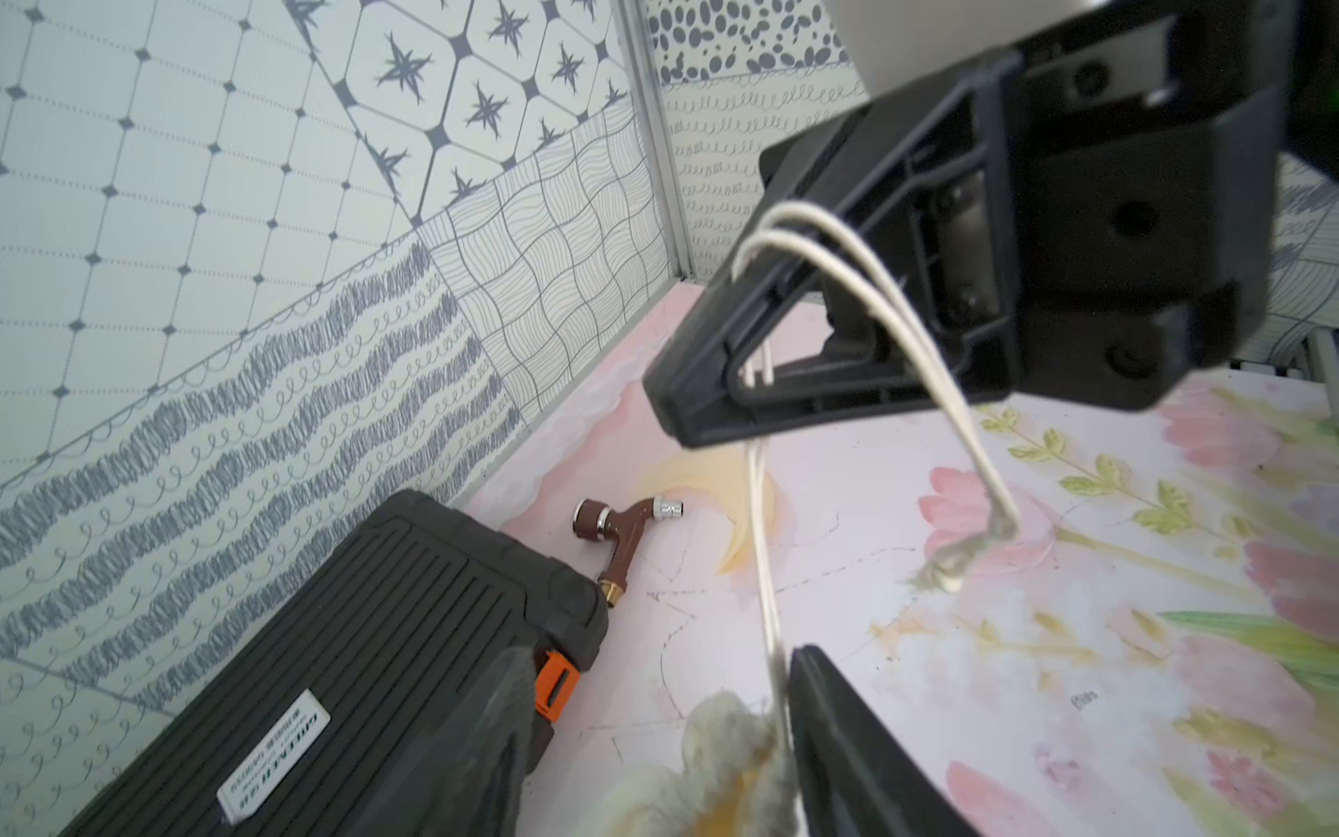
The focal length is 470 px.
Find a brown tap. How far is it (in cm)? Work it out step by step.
Position in the image: (597, 524)
Edges: (579, 505), (636, 547)
Apparent span = √((636 − 579)² + (547 − 505)²) = 71 px
Real span ≈ 7.0 cm
Depth = focal length × real span / apparent span = 470 × 7.0 / 71 = 46.3 cm
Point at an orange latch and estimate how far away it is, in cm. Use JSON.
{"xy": [560, 675], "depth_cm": 35.3}
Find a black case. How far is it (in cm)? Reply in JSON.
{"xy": [429, 591], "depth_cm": 40.1}
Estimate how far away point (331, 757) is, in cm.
32.3
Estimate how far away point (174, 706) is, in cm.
41.7
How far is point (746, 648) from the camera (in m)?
0.383
